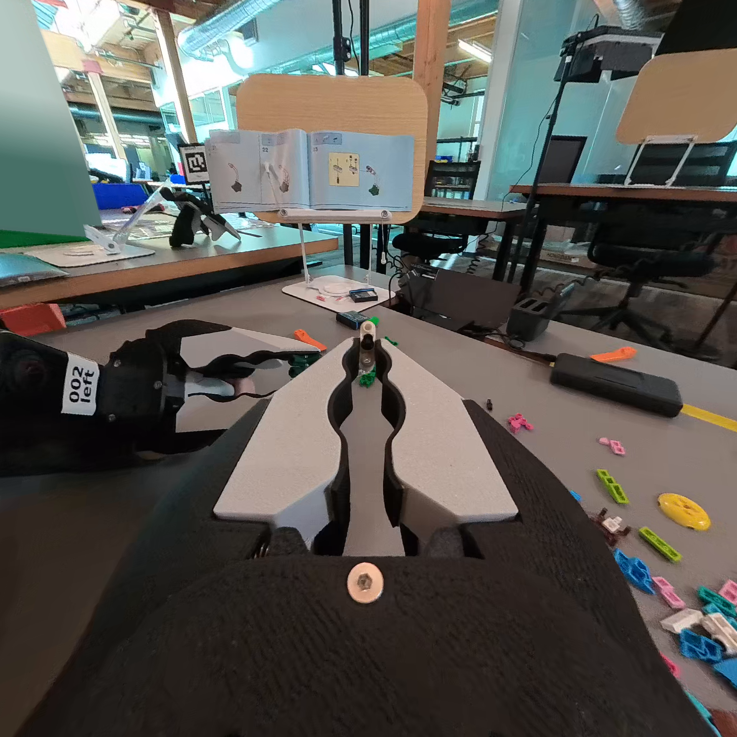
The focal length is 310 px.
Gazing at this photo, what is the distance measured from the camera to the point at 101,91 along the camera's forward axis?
16.070 feet

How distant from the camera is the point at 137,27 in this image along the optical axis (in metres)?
4.91

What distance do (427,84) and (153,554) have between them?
127.71 inches

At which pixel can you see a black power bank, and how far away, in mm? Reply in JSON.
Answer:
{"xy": [614, 382], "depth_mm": 372}

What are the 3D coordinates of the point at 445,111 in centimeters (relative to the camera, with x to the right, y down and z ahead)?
(117.7, -392.4, 472.9)

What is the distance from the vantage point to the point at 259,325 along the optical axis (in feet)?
1.80

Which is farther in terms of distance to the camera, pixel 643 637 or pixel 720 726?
pixel 720 726

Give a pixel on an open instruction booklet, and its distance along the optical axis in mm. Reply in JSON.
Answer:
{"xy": [311, 171], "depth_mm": 573}

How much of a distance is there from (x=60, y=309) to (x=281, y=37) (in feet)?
20.71

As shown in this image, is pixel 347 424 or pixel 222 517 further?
pixel 347 424

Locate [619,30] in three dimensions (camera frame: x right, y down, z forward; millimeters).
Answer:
(875, -1179, 1078)

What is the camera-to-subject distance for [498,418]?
347 mm

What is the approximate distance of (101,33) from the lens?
4.57 m

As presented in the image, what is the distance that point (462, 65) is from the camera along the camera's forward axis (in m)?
4.09

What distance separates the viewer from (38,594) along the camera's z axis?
19.9cm

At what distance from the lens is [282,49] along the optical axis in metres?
4.68

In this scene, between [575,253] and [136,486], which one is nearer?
[136,486]

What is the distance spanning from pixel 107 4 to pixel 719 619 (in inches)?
305.91

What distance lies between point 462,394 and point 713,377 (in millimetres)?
358
